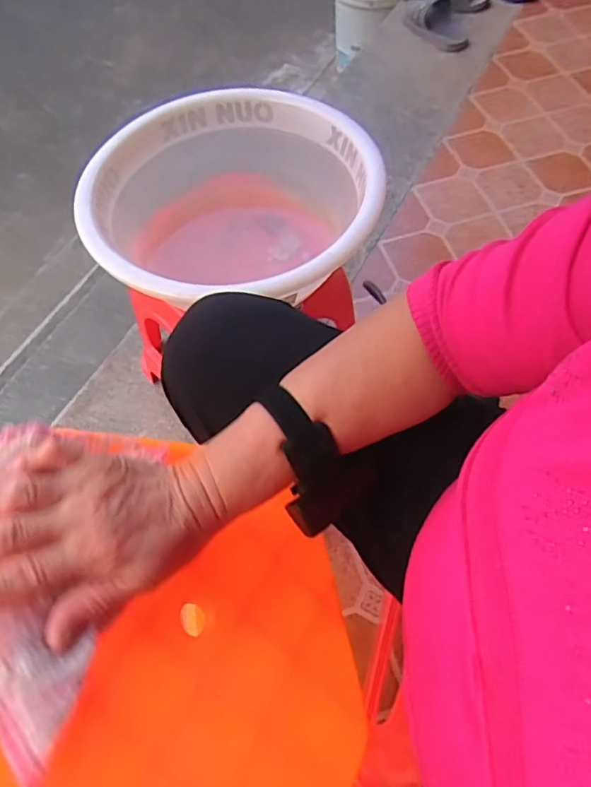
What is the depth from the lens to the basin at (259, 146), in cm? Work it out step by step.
Edge pixels: (72, 203), (385, 201)
Real size across the line of sight: about 42.2 cm
Size in pixels = sqrt((385 - 72)^2 + (203 - 201)^2) = 313 px
Focal length: about 540 px
Depth = focal length * real size / size in pixels = 540 * 42.2 / 313 = 72.8 cm
